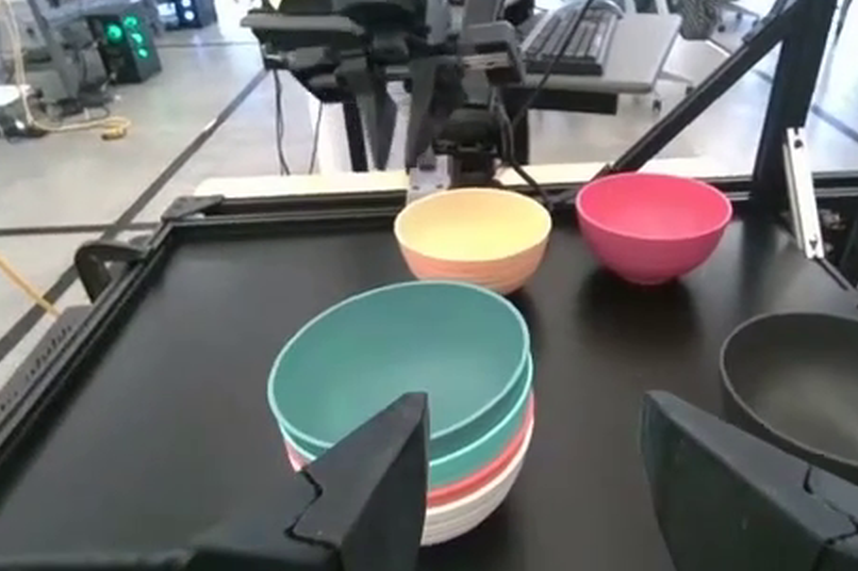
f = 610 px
Q1. Horizontally speaking, is the turquoise bowl at pixel x=429, y=336 right of the tool tip?
A1. No.

Q2. How far should the end effector advance along its axis to be level with the turquoise bowl at pixel x=429, y=336, in mm?
A2. 293 mm.

